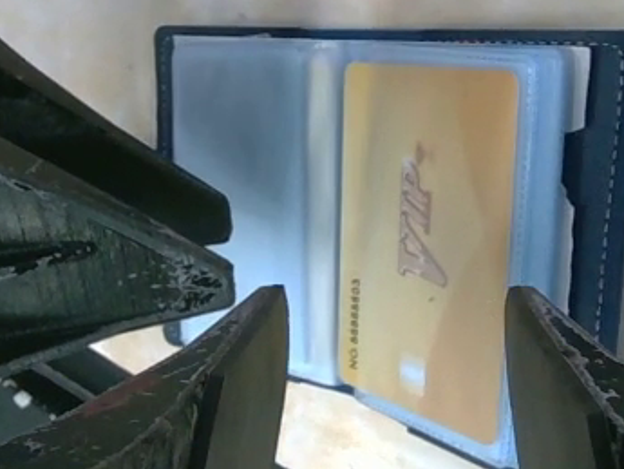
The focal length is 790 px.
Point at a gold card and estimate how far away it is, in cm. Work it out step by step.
Position in the image: (429, 114)
Opposite edges: (416, 414), (432, 68)
Span in pixels = sqrt((432 - 416)**2 + (414 - 68)**2) = 346 px
Physical span ~ 8.5 cm
Depth = focal length * physical span / span in pixels = 790 * 8.5 / 346 = 19.4 cm
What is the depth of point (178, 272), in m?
0.183
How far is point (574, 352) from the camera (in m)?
0.106
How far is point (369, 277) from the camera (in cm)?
20.1
